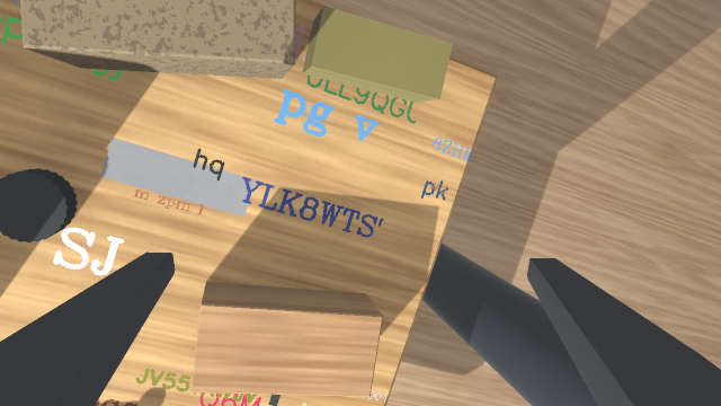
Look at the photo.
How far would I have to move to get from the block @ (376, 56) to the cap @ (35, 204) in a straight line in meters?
0.141 metres.
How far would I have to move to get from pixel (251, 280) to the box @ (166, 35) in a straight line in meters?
0.113 metres.
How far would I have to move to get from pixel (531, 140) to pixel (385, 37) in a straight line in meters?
0.870 metres.
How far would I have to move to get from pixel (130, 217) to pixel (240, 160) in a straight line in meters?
0.051 metres.
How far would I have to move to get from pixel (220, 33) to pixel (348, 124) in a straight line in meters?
0.082 metres.
